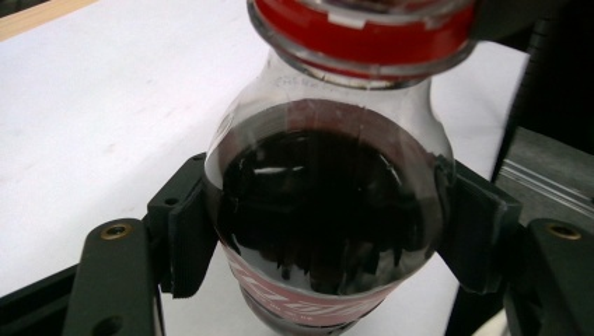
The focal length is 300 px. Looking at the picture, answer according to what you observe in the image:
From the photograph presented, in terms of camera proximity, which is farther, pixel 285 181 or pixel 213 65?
pixel 213 65

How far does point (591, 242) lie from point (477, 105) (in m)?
0.293

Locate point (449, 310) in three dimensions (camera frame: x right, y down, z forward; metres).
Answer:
(0.096, 0.090, 0.189)

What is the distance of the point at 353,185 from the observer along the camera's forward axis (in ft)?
0.216

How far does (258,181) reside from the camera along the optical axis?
0.070 metres

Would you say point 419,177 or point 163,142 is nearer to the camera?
point 419,177

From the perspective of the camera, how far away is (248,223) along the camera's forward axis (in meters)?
0.072

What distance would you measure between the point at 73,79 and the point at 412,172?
0.344 meters

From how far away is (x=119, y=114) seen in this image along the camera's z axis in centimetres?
27.1

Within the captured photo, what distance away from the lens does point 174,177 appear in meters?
0.087

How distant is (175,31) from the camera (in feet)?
1.176

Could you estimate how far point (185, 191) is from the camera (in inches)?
3.17

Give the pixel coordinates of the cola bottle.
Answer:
(325, 210)

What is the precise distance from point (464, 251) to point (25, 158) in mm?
300

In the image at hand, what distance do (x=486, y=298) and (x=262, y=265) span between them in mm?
188

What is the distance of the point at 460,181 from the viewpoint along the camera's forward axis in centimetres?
8.7

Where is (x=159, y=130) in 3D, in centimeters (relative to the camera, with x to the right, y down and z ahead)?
(-11.9, -3.2, 26.3)

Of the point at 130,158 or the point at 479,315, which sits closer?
the point at 479,315
